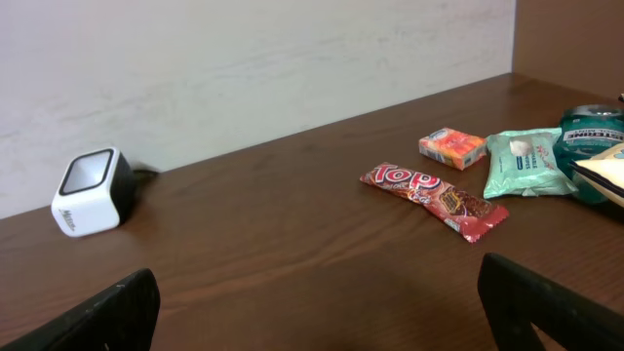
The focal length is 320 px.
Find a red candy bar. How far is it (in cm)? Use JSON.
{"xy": [471, 214], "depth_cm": 31.3}
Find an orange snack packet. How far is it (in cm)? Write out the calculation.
Position in the image: (451, 146)
Edges: (421, 138), (481, 156)
Size in pixels = √((481 - 421)² + (156 - 138)²) = 63 px
Real size ≈ 8.0 cm
Depth = focal length × real size / size in pixels = 320 × 8.0 / 63 = 40.6 cm
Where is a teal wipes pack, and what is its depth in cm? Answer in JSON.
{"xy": [525, 174], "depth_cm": 32.5}
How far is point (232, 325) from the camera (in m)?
0.28
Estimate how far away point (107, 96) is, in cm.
50.9
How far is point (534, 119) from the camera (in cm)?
47.1
